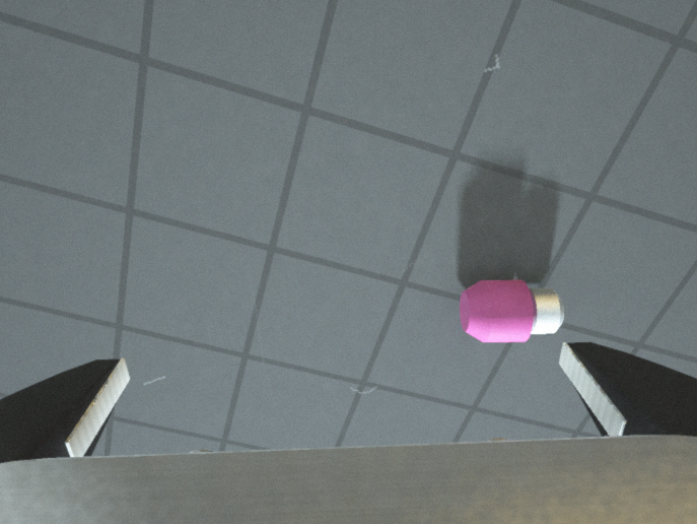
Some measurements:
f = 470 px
How far does the spot at pixel 568,28 lie from the point of view of this shot in cm? Number only.

14.9

Which is at a greater distance from the camera, the plug seen at 509,311 or the spot at pixel 120,405?

spot at pixel 120,405

Looking at this photo, is the spot at pixel 45,192 or the spot at pixel 513,11 farther from where the picture was taken?

spot at pixel 45,192

What distance separates the spot at pixel 144,95 from the camera in cm? Number only.

15.8

